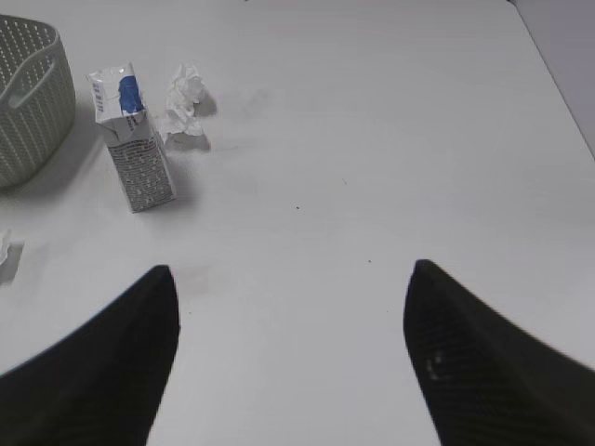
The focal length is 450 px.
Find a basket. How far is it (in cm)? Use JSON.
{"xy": [35, 79], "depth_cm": 38.5}
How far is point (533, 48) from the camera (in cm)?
53.6
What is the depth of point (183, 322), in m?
0.33
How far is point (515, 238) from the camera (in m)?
0.37
